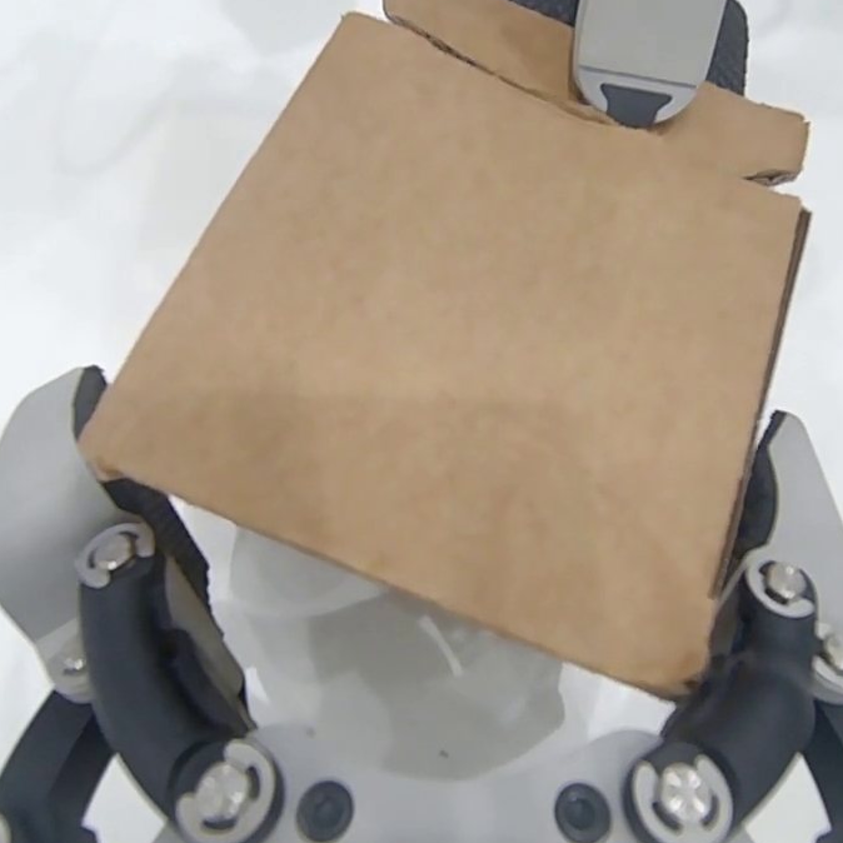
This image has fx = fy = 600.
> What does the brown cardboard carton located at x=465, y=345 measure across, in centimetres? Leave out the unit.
9
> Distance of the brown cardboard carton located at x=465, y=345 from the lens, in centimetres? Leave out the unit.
9
